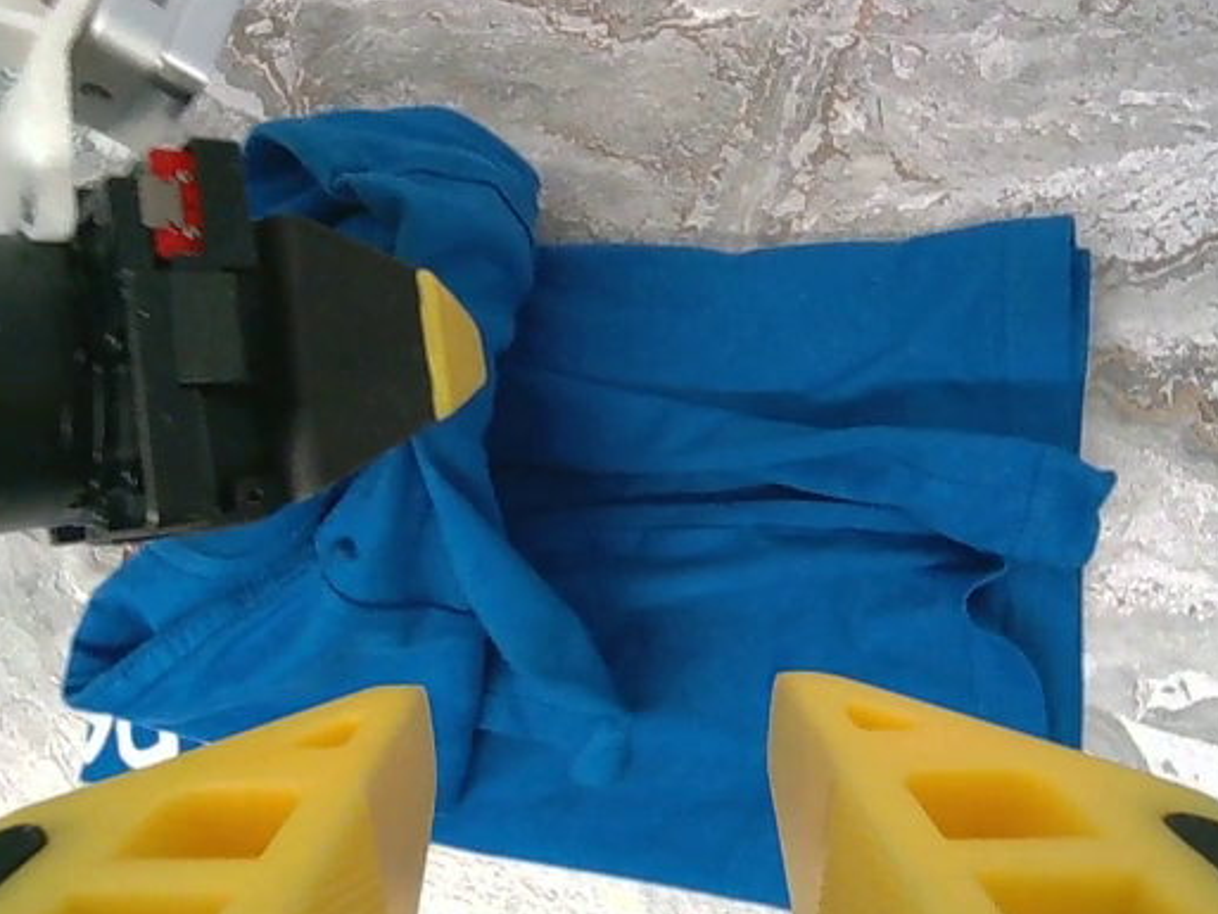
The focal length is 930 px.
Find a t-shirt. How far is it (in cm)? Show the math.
Pixel: (777, 445)
Edge pixels: (545, 862), (653, 247)
Apparent span = √((653 − 545)² + (862 − 247)²) = 624 px
Real span ≈ 20.4 cm
Depth = focal length × real span ÷ apparent span = 930 × 20.4 ÷ 624 = 30.4 cm
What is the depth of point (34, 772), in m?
0.382
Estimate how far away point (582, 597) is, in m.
0.298
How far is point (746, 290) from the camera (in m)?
0.309
